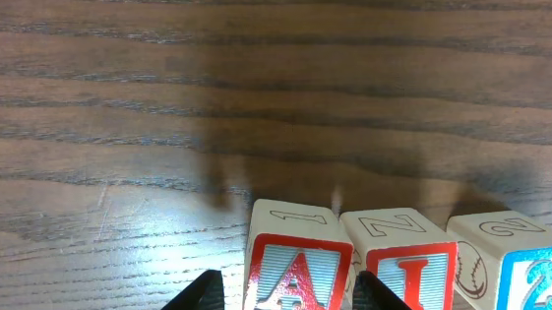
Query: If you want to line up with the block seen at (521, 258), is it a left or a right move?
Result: right
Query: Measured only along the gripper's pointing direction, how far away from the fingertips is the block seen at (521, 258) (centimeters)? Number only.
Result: 0.8
